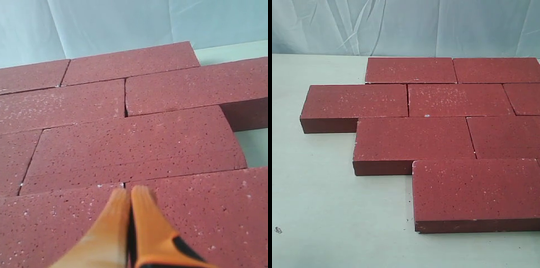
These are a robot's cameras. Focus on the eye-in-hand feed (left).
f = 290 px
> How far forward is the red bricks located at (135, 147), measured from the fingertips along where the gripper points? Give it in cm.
21 cm
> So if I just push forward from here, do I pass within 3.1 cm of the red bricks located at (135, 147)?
No
